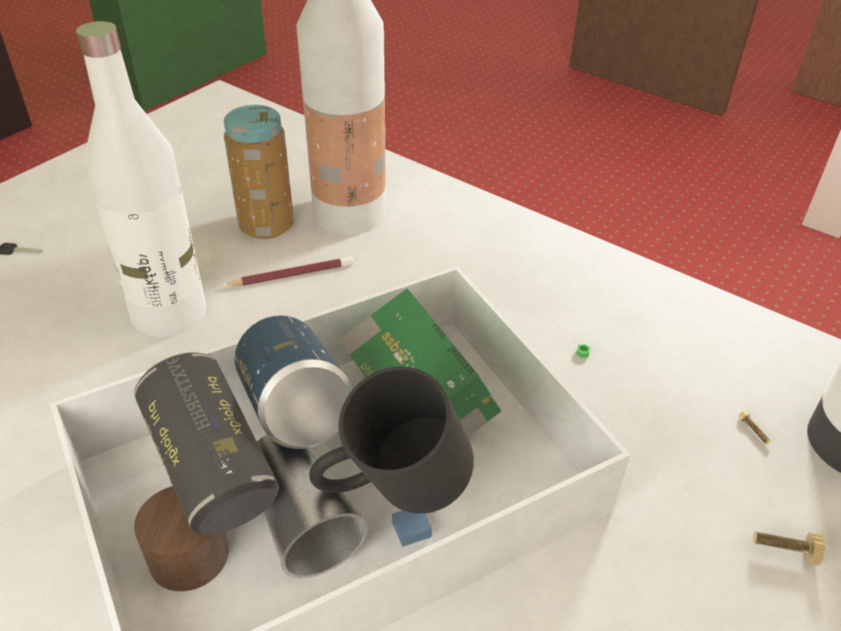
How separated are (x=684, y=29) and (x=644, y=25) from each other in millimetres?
126

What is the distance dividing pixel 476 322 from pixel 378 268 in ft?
0.553

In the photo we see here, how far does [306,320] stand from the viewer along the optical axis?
2.383 feet

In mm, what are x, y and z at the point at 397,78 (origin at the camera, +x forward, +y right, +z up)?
(2638, -74, 771)

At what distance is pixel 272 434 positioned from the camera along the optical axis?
608 millimetres

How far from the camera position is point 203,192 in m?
1.007

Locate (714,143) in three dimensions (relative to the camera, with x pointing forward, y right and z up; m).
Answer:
(2.367, 0.860, 0.503)

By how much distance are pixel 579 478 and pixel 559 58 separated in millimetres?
2416

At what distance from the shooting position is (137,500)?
667 millimetres

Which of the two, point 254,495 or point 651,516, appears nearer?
point 254,495

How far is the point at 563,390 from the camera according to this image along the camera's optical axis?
0.672m

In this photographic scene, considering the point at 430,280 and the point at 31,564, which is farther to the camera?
the point at 430,280

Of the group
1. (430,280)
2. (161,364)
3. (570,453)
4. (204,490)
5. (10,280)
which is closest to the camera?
(204,490)

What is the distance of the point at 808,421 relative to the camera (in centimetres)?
74.6

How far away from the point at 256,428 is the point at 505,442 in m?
0.223

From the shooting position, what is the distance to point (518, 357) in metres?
0.726

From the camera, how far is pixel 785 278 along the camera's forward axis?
190.8cm
